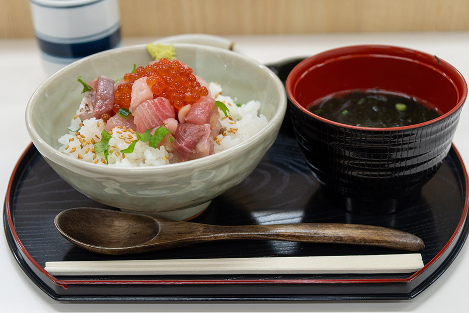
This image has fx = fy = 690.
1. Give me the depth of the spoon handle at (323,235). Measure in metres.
That's 0.400 m.
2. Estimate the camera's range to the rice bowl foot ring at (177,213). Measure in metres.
Approximately 0.422 m.
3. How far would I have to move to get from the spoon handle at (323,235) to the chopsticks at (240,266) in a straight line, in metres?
My estimate is 0.052 m.
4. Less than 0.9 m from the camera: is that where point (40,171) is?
yes
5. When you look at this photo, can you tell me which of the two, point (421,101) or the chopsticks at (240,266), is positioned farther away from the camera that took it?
I think point (421,101).
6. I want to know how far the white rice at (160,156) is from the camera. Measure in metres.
I'd say 0.400 m.
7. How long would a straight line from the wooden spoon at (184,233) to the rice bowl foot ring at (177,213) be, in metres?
roughly 0.023 m
